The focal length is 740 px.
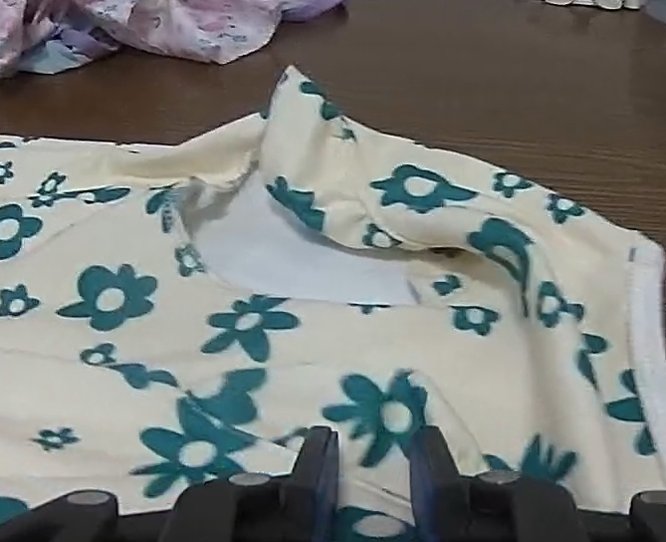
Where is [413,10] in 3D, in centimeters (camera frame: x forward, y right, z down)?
(54.6, 6.0, -20.0)

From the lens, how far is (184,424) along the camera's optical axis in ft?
0.586

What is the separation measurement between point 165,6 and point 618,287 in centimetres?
34.1

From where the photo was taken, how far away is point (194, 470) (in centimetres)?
16.5

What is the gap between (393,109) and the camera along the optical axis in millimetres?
376

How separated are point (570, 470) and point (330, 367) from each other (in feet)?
0.226

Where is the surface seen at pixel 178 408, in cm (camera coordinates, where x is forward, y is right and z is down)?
(18.3, -3.9, 3.5)

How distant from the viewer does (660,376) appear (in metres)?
0.189

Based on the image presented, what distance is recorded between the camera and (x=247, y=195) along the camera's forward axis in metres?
0.285

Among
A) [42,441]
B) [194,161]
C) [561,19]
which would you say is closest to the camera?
[42,441]

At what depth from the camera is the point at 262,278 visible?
242 mm

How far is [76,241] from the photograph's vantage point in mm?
252

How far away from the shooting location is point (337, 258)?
0.815 feet

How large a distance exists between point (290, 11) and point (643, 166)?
29.1 centimetres

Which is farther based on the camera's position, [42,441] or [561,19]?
[561,19]

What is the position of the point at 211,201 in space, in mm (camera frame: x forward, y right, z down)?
(278, -46, -26)

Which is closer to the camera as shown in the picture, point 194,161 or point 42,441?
point 42,441

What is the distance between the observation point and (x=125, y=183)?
30.2 centimetres

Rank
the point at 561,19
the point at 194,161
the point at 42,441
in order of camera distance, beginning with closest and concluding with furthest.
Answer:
the point at 42,441 → the point at 194,161 → the point at 561,19

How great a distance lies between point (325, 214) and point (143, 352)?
0.079m

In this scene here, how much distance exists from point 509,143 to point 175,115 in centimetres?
17.0

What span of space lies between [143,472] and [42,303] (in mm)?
96
